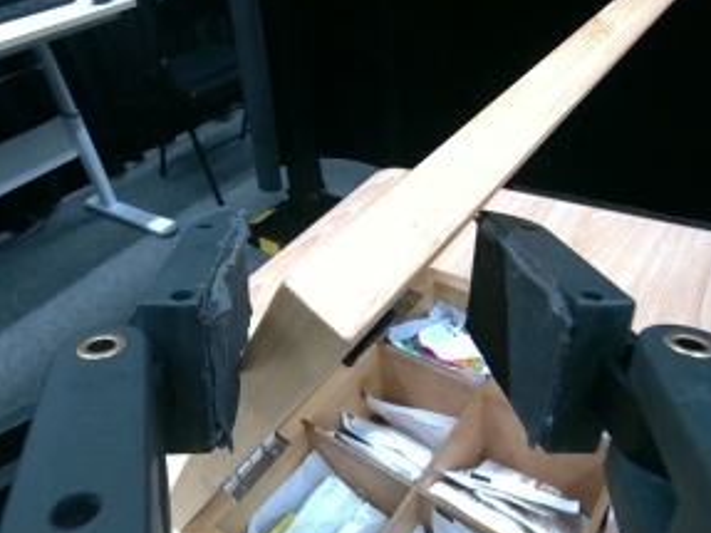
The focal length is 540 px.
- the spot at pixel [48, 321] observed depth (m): 1.55
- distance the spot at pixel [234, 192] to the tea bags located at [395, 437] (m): 1.83
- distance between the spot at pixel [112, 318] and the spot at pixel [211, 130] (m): 1.28
